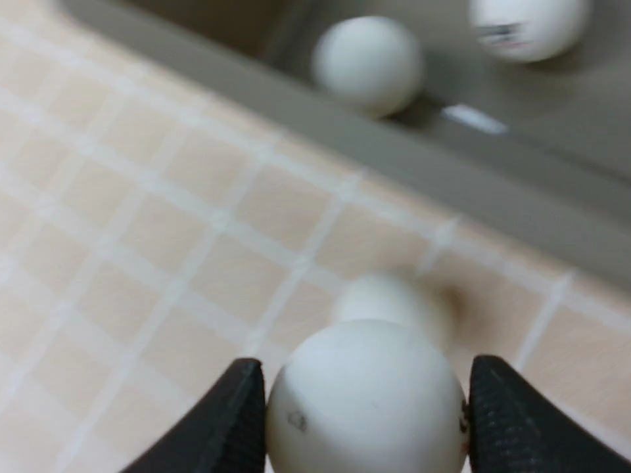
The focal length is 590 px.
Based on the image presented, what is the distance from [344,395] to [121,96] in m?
0.26

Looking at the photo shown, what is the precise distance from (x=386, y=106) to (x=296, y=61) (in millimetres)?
62

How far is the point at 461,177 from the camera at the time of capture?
13.7 cm

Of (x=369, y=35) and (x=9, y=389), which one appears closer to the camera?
(x=369, y=35)

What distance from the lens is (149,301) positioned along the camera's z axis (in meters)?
0.27

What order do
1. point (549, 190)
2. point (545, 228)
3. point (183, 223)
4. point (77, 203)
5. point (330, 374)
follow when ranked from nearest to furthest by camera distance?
point (330, 374)
point (545, 228)
point (549, 190)
point (183, 223)
point (77, 203)

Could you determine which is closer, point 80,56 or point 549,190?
point 549,190

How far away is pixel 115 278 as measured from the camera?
0.911 ft

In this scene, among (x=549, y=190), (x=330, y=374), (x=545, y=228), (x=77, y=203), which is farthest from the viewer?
(x=77, y=203)

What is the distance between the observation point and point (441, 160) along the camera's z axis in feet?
0.46

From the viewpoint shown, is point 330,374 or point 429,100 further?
point 429,100

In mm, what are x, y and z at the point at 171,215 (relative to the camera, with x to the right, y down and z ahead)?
(-66, -9, 278)

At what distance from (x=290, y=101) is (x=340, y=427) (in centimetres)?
9.3

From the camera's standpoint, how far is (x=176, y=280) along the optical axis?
266 millimetres

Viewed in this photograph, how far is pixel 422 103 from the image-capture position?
0.819ft

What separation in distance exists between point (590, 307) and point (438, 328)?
0.175 feet

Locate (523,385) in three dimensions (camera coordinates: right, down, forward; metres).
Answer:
(0.035, 0.025, 0.098)

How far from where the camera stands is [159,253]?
274mm

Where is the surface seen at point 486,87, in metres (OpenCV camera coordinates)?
(0.070, -0.061, 0.242)

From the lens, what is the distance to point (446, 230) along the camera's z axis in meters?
0.23

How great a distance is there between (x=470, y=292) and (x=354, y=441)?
132 mm

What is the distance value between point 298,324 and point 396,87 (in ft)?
0.34

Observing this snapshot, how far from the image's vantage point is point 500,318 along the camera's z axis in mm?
212
